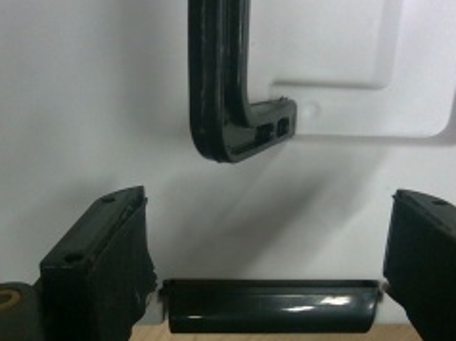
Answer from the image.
<question>If the photo were rotated 180 degrees, which side of the black latch would the white lid be on, left or right?</question>
<answer>right</answer>
<question>For a person standing opposite the camera and facing it, which side of the black latch is the white lid on from their point of view, left or right?</question>
<answer>right</answer>
<question>Turn the image a quarter turn anticlockwise: which of the black latch or the white lid is then nearer the left-hand edge?</question>
<answer>the white lid</answer>
